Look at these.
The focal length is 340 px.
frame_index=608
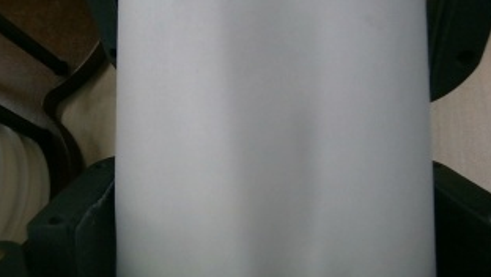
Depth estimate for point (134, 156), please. Roughly 6.3 centimeters.
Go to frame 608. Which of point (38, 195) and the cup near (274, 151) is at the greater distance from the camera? I'd go with point (38, 195).
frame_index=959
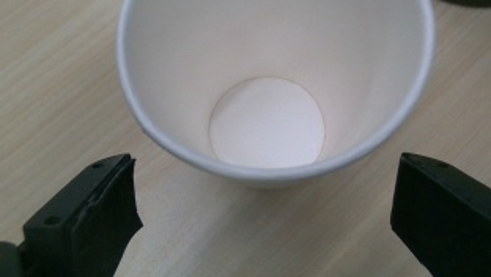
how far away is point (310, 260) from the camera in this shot Estimated at 16.3 centimeters.
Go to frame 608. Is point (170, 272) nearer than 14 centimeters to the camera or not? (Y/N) Y
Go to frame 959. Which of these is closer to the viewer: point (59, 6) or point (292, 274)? Point (292, 274) is closest.
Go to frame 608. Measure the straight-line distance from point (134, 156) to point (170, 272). It's about 2.2 centimeters.
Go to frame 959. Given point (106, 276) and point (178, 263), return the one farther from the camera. Point (178, 263) is the more distant one.
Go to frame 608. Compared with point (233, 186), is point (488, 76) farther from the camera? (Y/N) Y
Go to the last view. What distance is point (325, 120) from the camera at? It's 16.5 centimeters away.
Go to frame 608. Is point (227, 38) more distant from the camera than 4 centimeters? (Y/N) Y
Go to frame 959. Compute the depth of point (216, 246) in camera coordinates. It's about 16.6 centimeters away.
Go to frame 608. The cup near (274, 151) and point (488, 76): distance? ~15.2 centimeters
